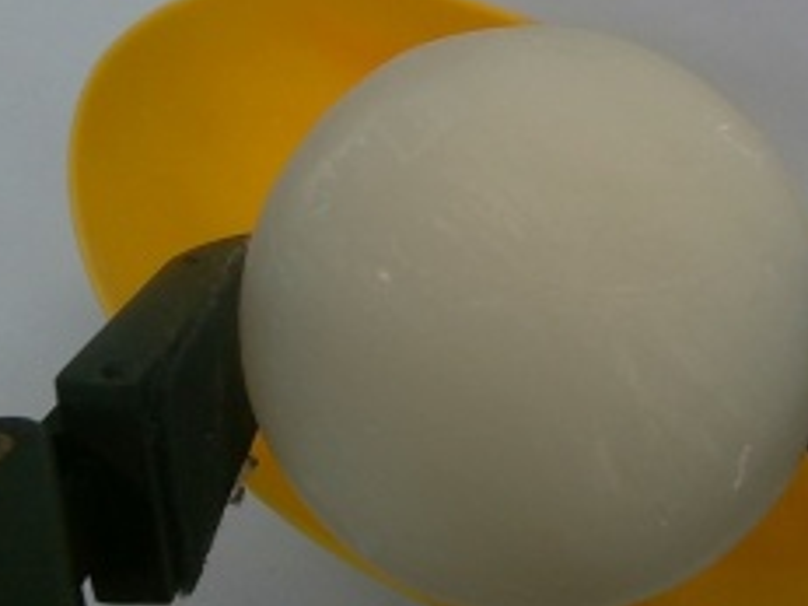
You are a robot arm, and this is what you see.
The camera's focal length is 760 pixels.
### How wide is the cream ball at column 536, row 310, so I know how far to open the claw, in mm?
63

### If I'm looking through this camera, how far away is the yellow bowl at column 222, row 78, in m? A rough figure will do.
0.12

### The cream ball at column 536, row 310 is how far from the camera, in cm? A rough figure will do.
7

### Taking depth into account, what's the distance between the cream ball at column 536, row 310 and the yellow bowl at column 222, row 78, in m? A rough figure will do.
0.07

